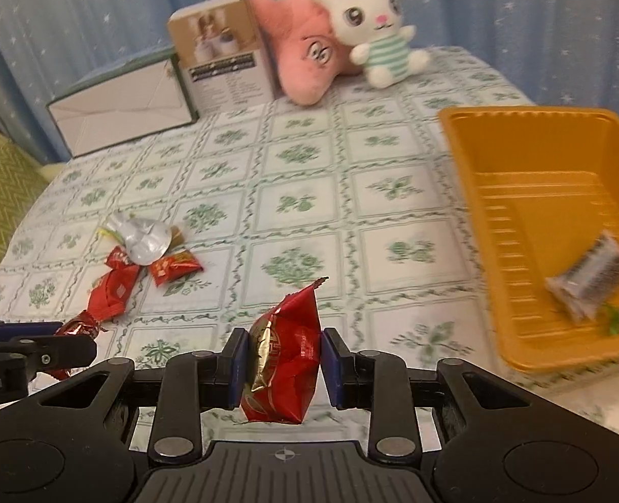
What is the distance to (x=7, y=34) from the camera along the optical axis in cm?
84.9

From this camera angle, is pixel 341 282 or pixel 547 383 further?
pixel 341 282

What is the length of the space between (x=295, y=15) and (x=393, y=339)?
517 mm

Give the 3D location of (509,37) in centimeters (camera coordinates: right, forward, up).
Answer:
(45.9, 67.0, 47.4)

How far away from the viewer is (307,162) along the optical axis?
0.436m

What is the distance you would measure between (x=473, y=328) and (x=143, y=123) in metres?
0.602

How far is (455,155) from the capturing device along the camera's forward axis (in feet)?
0.962

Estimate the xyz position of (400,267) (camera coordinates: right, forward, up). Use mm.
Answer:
(74, 306, -13)

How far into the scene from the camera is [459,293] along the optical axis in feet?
0.906

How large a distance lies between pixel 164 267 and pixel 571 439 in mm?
339

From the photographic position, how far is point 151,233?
1.236 ft

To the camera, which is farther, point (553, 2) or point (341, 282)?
point (553, 2)

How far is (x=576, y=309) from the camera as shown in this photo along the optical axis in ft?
0.733

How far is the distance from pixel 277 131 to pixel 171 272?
0.881ft

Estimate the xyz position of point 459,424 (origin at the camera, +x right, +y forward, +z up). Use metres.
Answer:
(0.031, 0.067, -0.035)

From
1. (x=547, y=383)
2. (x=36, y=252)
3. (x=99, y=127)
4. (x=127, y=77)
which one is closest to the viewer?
(x=547, y=383)

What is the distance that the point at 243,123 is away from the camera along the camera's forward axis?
21.97 inches

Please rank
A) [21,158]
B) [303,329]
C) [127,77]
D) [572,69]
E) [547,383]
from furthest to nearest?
[21,158] → [572,69] → [127,77] → [547,383] → [303,329]

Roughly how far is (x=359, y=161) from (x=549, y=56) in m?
0.651

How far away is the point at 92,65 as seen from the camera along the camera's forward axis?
923 mm

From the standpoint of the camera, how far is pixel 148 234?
377 mm

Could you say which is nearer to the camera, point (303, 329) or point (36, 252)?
point (303, 329)

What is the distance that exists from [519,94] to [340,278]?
0.415 m
